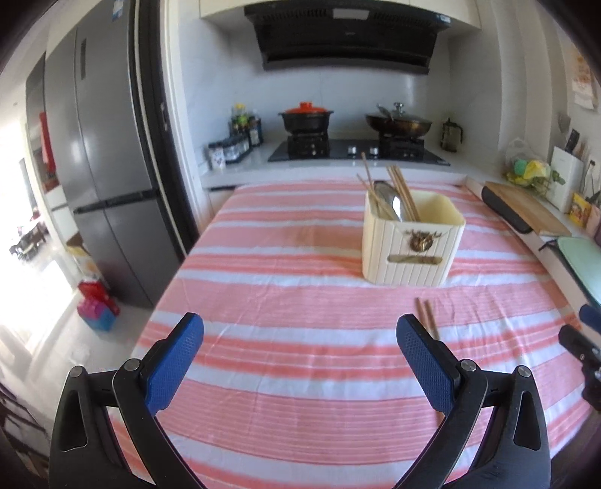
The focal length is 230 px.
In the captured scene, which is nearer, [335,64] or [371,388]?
[371,388]

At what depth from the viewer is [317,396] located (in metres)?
0.238

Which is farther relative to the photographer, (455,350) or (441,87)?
(441,87)

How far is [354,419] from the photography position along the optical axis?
20.8cm

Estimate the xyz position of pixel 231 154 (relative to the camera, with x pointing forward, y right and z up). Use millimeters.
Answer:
(873, -276, 387)

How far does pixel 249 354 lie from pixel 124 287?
139.7cm

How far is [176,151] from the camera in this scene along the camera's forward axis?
0.674 meters

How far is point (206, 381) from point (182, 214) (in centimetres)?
72.5

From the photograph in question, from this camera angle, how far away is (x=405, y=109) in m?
1.048

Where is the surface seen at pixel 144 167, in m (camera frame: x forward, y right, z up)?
(0.718, -0.598, 0.315)

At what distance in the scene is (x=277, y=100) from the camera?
1100 mm

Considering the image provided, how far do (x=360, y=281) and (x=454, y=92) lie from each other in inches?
52.24

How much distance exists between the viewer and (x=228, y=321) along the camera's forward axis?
1.110 ft

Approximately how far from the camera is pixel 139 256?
1.001 m

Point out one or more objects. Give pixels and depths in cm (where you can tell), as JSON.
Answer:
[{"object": "cream ribbed utensil holder", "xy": [411, 243], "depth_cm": 31.7}, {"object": "fridge", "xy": [101, 181]}, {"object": "pink striped tablecloth", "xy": [301, 357], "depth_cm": 28.4}]

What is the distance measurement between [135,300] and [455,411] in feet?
5.561

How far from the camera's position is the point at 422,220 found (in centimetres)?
39.8

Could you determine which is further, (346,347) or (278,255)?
(278,255)
